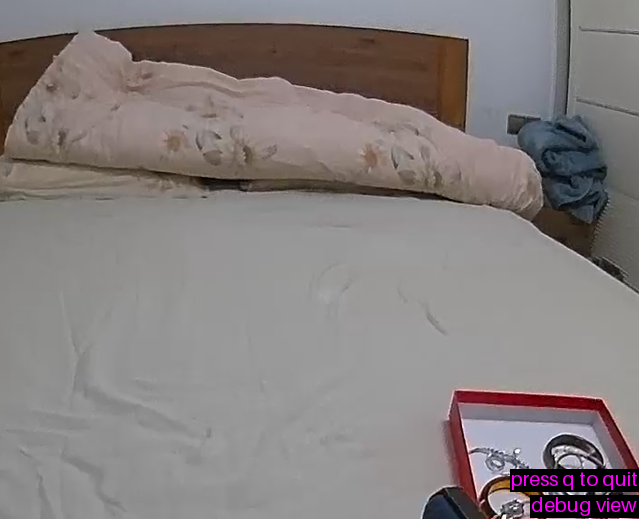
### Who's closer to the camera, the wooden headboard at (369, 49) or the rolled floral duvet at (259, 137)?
Pretty sure it's the rolled floral duvet.

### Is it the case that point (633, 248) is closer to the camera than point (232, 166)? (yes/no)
no

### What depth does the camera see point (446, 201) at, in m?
That's 1.65 meters.

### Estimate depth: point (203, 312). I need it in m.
Looks like 0.86 meters.

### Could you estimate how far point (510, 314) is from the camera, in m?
Around 0.95 meters.

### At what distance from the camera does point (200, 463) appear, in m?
It's about 0.53 meters away.

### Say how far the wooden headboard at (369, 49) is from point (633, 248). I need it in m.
~1.16 meters

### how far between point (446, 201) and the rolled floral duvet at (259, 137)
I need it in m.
About 0.57 meters, straight-line.

